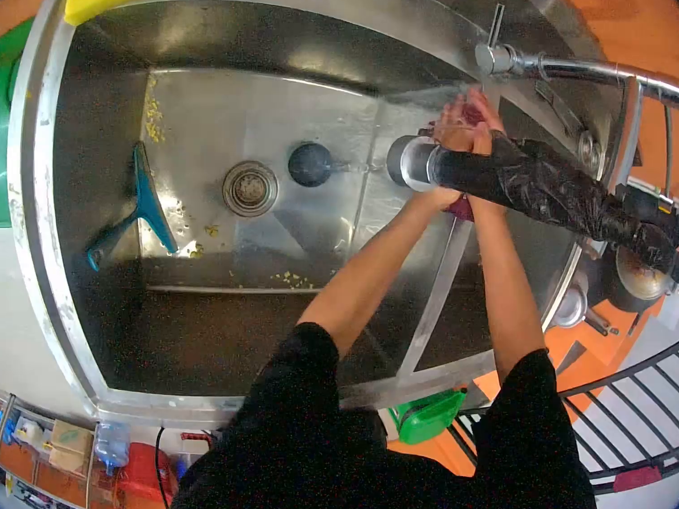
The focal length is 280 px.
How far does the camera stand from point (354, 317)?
0.30 m

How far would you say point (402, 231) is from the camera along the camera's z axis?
1.037ft

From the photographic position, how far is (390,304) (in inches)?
16.52

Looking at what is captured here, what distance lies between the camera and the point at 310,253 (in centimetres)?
65.6

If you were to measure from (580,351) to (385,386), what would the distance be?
1116 mm

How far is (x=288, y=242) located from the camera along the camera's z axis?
2.056 feet

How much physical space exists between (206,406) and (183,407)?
0.04 m

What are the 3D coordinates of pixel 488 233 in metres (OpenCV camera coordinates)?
(0.192, -0.027, 0.318)

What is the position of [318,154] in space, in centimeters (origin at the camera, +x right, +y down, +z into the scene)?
(-4.3, -20.4, 53.6)

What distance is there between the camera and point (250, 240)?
587 mm

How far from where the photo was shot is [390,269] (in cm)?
31.4

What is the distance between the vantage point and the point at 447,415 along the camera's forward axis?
53.51 inches

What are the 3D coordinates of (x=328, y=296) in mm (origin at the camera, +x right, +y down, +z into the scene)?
(-11, 45, 297)

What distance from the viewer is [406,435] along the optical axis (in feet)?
4.29
